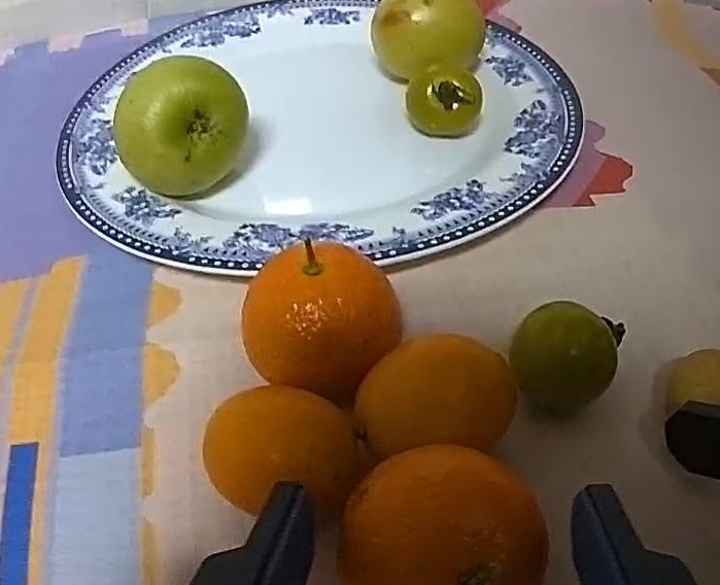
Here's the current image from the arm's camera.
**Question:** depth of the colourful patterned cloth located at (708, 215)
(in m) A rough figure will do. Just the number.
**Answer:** 0.22

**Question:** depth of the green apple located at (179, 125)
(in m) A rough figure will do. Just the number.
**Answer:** 0.20

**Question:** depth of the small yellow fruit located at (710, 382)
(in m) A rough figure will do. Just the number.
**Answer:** 0.14

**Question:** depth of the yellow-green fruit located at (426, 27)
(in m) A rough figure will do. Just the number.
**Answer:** 0.25

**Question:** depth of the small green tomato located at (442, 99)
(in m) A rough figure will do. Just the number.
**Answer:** 0.23

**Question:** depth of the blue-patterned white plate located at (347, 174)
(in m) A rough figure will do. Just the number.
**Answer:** 0.23

